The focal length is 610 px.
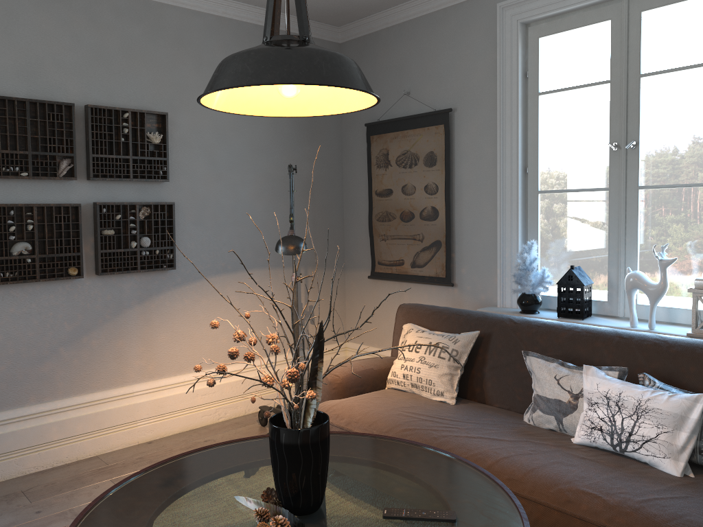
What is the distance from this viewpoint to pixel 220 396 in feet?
13.2

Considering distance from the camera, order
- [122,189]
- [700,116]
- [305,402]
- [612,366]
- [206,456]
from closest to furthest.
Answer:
[305,402] < [206,456] < [612,366] < [700,116] < [122,189]

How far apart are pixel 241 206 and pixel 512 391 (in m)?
2.17

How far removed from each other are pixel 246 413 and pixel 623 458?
2597mm

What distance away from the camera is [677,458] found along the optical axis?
209 cm

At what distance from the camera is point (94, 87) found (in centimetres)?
344

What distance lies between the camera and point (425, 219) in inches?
160

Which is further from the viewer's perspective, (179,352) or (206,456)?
(179,352)

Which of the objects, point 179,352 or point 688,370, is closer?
point 688,370

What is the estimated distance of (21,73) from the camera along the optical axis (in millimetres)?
3191

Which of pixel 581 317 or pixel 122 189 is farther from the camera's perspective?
pixel 122 189

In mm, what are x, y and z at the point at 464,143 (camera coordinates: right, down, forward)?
(711, -733, 3831)

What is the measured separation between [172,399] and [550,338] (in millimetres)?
2314

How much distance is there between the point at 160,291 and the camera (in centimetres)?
375

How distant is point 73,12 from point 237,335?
8.12 feet

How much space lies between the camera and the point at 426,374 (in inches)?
119

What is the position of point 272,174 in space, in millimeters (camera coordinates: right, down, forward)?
(-552, -596, 4271)

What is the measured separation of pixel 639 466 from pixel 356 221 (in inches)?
112

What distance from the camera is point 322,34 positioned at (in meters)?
4.48

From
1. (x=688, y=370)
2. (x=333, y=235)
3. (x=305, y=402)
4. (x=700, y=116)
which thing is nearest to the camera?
(x=305, y=402)

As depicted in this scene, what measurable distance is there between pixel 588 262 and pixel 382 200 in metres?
1.55

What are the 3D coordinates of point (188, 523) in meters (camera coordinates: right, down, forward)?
(-0.46, 0.75, 1.72)

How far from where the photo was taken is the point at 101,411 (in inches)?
138
